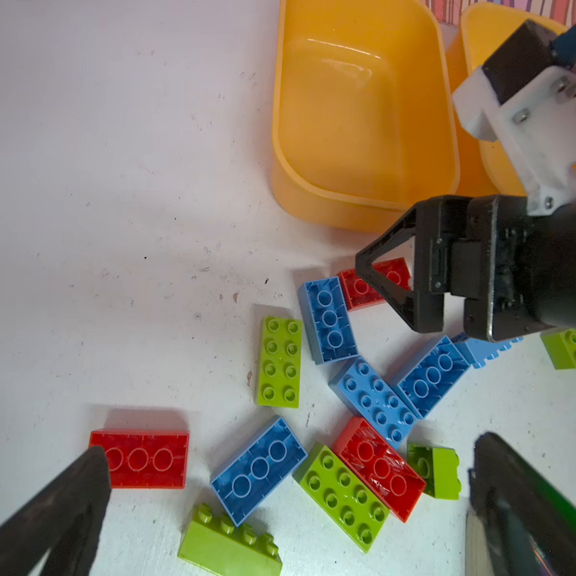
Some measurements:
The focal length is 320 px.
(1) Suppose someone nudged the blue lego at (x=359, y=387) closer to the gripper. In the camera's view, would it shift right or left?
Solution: left
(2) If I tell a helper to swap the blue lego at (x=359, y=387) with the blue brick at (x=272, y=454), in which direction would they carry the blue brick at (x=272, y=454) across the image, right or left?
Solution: right
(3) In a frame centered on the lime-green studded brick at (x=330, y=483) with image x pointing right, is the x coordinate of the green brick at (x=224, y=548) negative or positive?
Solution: negative
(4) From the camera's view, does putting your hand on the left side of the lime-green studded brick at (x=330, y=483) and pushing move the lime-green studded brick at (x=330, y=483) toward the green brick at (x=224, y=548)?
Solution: no
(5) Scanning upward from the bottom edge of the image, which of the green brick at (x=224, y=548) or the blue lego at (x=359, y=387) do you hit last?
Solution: the blue lego
